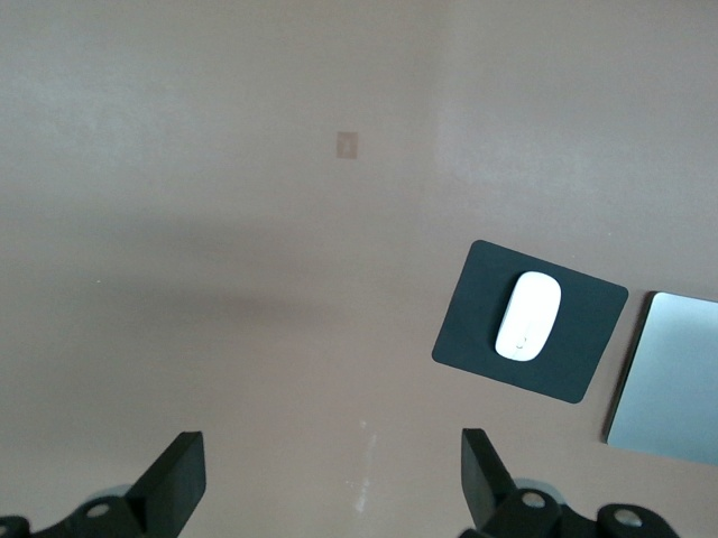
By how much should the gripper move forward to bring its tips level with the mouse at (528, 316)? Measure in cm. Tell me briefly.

Close to 34.7 centimetres.

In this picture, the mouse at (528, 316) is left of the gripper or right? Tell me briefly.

Right, I think.

